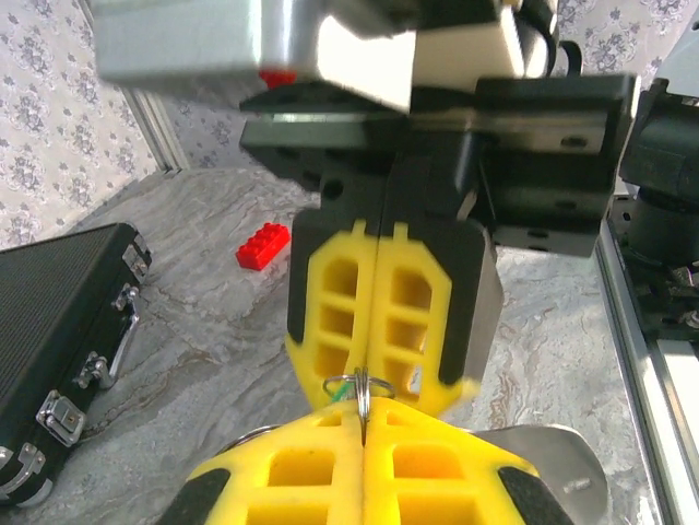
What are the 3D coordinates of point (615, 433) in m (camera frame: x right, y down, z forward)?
(0.169, 0.110, 0.275)

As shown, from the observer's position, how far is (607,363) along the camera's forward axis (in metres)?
0.32

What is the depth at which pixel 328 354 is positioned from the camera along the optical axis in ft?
0.39

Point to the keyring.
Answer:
(365, 392)

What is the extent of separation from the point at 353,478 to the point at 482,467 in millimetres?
19

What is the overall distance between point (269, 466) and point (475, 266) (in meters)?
0.06

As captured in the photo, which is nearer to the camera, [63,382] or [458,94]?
[458,94]

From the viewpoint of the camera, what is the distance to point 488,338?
119 millimetres

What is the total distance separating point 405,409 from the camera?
0.273 feet

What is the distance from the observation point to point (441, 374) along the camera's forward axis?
102 millimetres

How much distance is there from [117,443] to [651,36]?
2.428 ft

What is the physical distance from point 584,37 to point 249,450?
0.67m

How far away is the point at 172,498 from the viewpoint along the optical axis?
0.962 feet

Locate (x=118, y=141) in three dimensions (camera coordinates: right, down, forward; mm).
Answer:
(-423, -217, 760)

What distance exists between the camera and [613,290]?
36.9 centimetres

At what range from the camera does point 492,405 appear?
0.31 m

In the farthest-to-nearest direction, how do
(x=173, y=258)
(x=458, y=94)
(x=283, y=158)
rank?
(x=173, y=258)
(x=283, y=158)
(x=458, y=94)

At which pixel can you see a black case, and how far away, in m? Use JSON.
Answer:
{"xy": [55, 317], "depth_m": 0.366}

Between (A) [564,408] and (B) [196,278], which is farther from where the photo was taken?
(B) [196,278]
